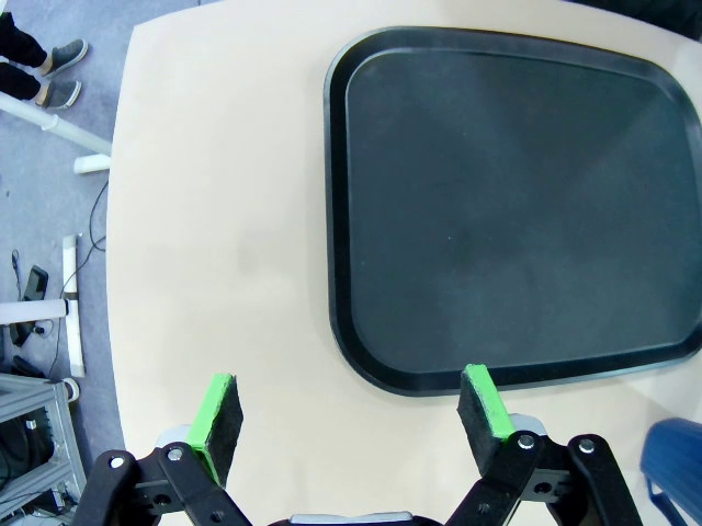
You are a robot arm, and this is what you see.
### I want to know how far the point at (553, 501) is from the camera.
Options: 22 cm | 36 cm | 9 cm | 14 cm
9 cm

### Can you tell how far the point at (375, 139) is from the camera?
Options: 14 cm | 27 cm | 53 cm
27 cm

### Estimate depth: the point at (611, 216).
Options: 12 cm | 26 cm | 55 cm
26 cm

